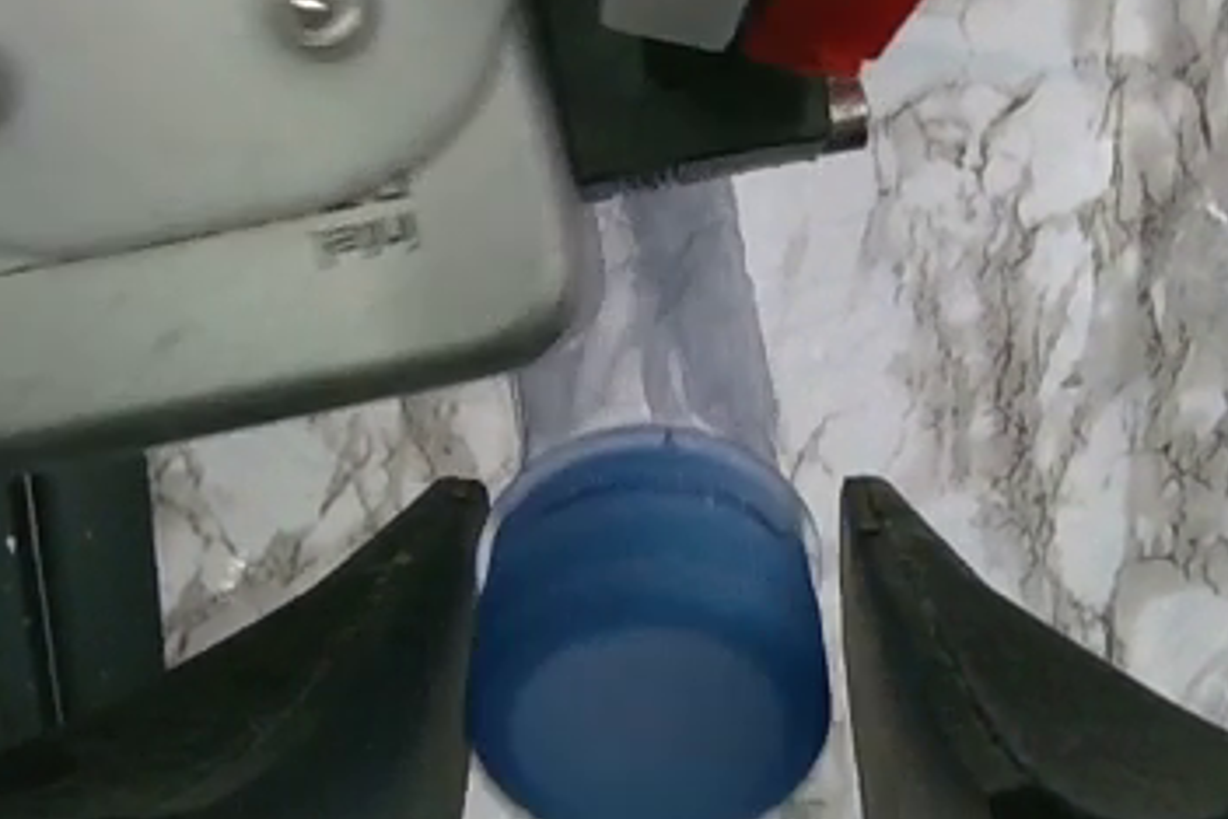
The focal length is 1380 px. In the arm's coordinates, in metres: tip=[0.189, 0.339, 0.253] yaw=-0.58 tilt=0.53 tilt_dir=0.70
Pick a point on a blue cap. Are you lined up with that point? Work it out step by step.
Blue cap: pixel (652, 708)
Spot straight below the gripper: (663, 503)
Error right in the picture ≈ -0.005 m
Error up in the picture ≈ -0.001 m
Picture right, in the arm's axes = (cos(yaw), sin(yaw)) = (cos(-0.58), sin(-0.58)) = (0.836, -0.548)
Picture up, in the arm's axes = (-sin(yaw), cos(yaw)) = (0.548, 0.836)
Move = error right × picture right + error up × picture up = -0.005 × (0.836, -0.548) + (-0.001) × (0.548, 0.836) = (-0.005, 0.002) m
Target = tip + move = (0.189, 0.339) + (-0.005, 0.002) = (0.184, 0.341) m
Distance to move = √((-0.005)² + 0.002²) = 0.005 m
Lined up (within 0.02 m)? 0.005 < 0.02, so yes
